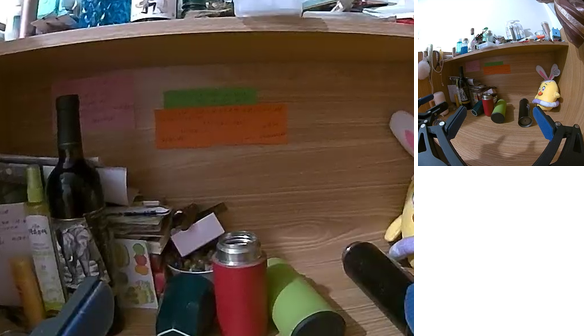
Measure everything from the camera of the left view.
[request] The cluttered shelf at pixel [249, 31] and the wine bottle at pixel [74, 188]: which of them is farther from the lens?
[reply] wine bottle
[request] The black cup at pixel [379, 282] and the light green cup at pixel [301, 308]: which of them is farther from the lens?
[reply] black cup
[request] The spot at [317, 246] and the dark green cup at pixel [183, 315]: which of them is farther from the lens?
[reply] spot at [317, 246]
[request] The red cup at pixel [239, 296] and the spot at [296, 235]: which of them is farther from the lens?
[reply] spot at [296, 235]
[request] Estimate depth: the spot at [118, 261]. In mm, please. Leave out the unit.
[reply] 464
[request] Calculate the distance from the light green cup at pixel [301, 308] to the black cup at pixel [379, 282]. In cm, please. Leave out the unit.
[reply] 12.9
